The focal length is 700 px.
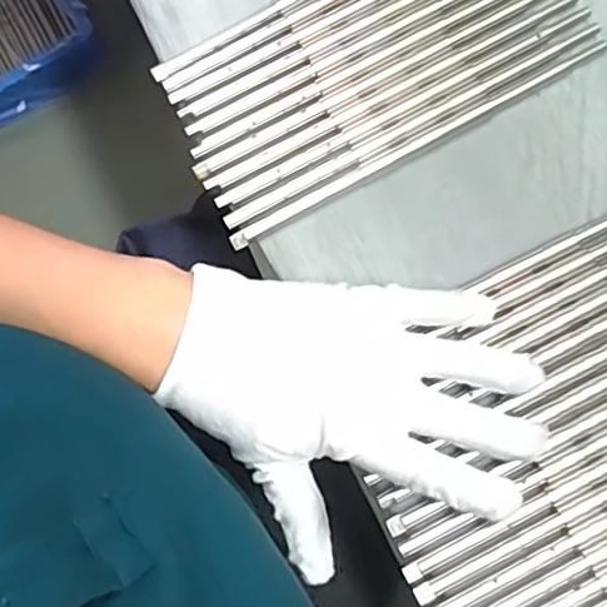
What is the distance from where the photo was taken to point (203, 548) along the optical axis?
0.228m

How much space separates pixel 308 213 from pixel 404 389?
0.098 meters

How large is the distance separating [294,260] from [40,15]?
3.137 ft

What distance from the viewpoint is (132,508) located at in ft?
0.722

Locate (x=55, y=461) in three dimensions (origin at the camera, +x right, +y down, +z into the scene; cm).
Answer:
(-7.5, 4.7, 21.1)

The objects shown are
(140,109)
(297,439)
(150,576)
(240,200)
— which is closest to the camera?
(150,576)

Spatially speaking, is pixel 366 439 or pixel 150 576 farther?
pixel 366 439

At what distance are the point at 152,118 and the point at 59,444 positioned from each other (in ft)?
3.431

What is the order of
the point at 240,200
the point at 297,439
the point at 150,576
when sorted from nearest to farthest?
the point at 150,576 → the point at 297,439 → the point at 240,200

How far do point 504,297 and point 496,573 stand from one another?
0.123m

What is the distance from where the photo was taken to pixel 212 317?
0.950 ft

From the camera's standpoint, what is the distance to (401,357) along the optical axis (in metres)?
0.320

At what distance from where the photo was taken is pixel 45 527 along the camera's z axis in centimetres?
19.6

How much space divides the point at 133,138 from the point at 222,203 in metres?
0.921

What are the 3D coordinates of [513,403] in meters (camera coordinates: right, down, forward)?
(0.095, 0.045, 0.327)

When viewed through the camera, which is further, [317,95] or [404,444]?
[317,95]

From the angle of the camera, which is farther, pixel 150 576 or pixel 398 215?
pixel 398 215

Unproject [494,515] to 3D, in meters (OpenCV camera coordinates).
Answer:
(0.080, 0.089, 0.305)

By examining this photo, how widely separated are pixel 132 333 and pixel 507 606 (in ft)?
0.654

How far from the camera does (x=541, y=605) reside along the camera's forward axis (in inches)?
12.36

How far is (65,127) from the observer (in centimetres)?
115.5

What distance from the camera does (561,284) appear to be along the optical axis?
1.103ft

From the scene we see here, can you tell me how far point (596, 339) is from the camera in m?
0.332
